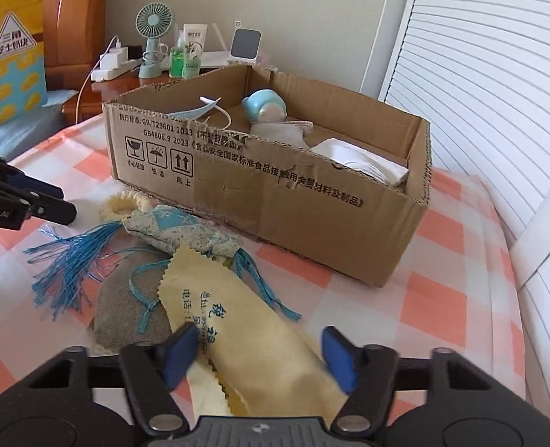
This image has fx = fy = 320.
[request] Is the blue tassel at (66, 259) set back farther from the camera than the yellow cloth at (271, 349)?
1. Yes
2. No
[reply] 1
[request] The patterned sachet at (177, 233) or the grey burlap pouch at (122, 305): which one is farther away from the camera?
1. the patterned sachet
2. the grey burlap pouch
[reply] 1
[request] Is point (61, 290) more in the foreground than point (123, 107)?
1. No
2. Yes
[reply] 2
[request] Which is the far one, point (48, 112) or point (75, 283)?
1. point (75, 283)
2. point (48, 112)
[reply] 2
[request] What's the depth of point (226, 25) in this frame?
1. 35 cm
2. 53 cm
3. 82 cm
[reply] 3
